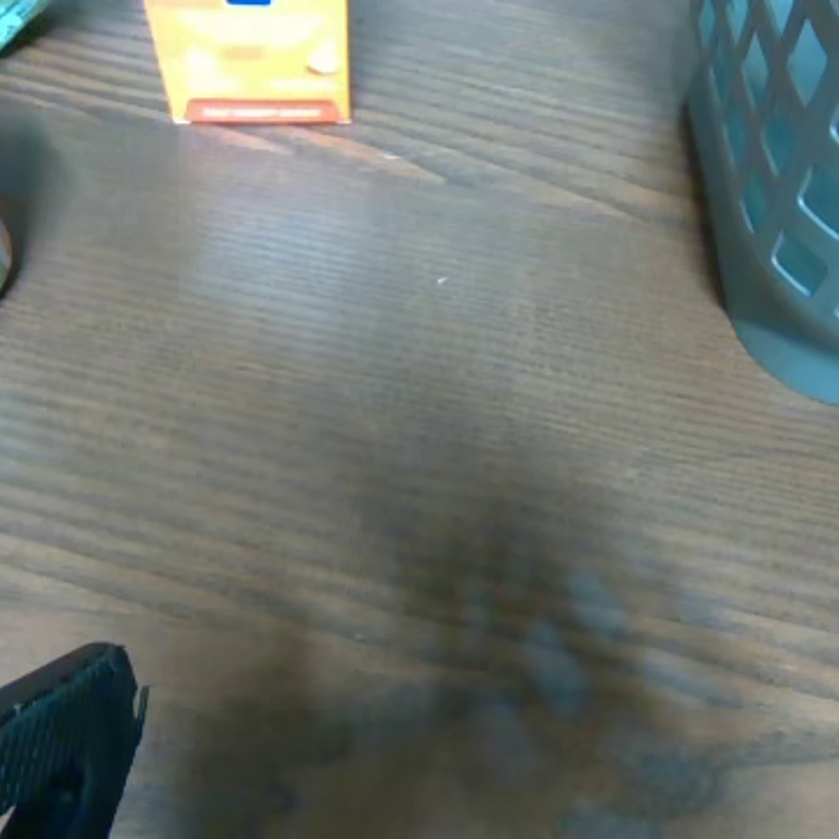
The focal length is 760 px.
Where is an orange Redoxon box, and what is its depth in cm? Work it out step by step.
Pixel: (252, 54)
Edge pixels: (159, 61), (348, 61)
Span in the image = 348 - 159 = 189 px
True span ~ 6.6 cm
Depth = focal length * true span / span in the image = 760 * 6.6 / 189 = 26.5 cm
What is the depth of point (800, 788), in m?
0.188
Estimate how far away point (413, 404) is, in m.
0.234
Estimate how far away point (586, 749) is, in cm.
18.6
